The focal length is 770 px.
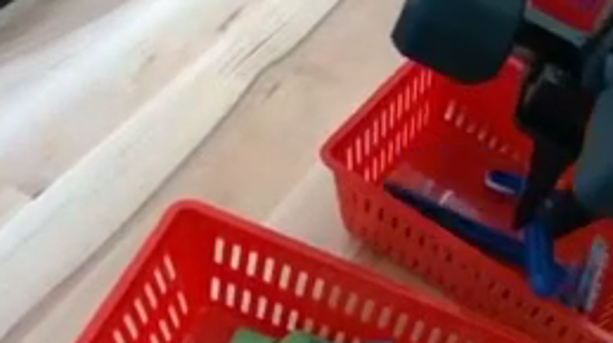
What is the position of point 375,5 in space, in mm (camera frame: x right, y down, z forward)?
(42, -98, 466)

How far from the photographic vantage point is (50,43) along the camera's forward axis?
1.402ft

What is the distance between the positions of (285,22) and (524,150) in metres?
0.155

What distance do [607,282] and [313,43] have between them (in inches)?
8.22

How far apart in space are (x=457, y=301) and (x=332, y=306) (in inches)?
2.47

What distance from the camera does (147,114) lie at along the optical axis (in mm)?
405

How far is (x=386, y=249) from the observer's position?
34.8 centimetres

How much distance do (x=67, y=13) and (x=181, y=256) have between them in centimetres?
19.1

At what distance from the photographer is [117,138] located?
0.396 metres

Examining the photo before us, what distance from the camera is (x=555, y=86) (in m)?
0.265

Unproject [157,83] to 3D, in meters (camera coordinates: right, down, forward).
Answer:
(-0.074, -0.044, 0.417)

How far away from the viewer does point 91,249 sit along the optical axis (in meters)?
0.358

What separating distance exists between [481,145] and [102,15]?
8.48 inches

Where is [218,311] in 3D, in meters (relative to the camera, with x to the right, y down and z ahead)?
(-0.036, 0.060, 0.335)

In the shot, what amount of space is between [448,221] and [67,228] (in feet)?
0.571

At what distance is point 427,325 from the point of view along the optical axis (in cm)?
29.3

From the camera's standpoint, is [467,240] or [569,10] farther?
[569,10]

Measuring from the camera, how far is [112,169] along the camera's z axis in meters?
0.384

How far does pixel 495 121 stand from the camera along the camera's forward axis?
39.9cm
